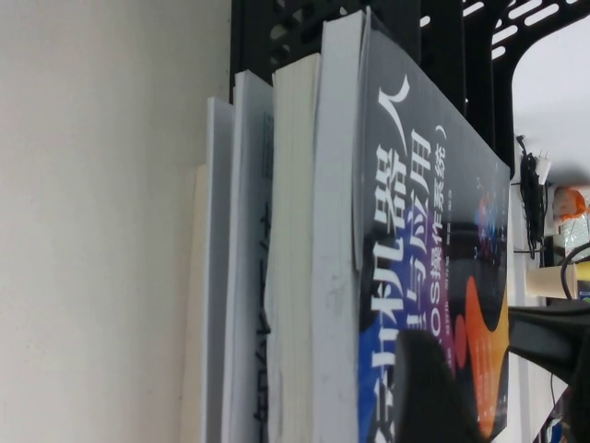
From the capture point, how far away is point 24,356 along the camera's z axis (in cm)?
20.2

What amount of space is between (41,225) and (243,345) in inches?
3.56

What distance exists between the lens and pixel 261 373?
8.26 inches

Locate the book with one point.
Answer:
(429, 259)

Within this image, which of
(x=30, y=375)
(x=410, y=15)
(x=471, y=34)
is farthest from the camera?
(x=471, y=34)

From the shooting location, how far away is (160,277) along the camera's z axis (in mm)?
260

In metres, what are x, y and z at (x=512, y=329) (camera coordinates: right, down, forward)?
(0.149, 0.068, 0.380)

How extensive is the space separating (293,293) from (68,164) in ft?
0.35

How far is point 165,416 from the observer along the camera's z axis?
25.4 centimetres

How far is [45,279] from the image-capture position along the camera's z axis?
21.2 centimetres

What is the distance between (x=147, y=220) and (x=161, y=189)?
0.059ft

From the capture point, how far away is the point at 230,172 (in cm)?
23.1

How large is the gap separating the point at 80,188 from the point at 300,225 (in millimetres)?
97

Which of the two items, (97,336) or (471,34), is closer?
(97,336)

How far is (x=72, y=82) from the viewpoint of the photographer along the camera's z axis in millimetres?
236

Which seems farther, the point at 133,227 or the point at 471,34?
the point at 471,34

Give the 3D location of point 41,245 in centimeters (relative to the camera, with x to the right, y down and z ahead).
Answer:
(-9.5, 0.6, 21.3)

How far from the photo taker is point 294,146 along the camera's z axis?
202 mm
